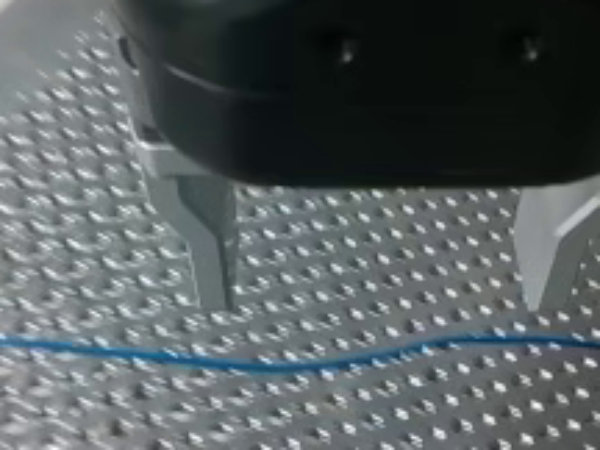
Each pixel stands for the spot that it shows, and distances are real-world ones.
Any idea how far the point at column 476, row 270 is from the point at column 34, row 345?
~0.234 m
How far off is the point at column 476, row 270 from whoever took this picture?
0.463 m or so.
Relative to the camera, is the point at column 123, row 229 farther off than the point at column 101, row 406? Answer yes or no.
Yes.
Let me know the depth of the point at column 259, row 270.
0.434 m, roughly.
